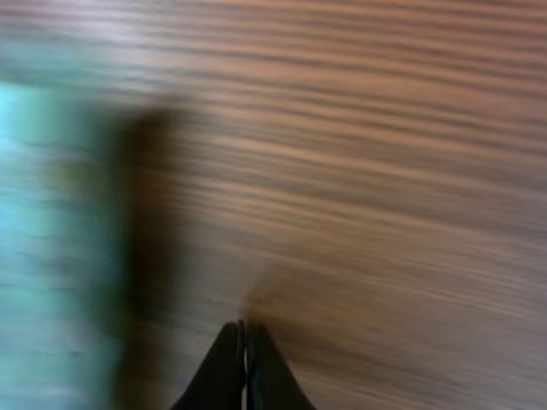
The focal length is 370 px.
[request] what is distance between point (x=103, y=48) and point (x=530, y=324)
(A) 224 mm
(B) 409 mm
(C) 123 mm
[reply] (C)
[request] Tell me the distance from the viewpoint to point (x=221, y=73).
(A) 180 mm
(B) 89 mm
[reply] (B)
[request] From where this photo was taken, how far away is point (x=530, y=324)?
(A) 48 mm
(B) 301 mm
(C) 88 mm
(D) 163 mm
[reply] (C)
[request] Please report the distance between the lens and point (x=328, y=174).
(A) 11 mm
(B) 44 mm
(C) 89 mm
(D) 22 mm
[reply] (C)
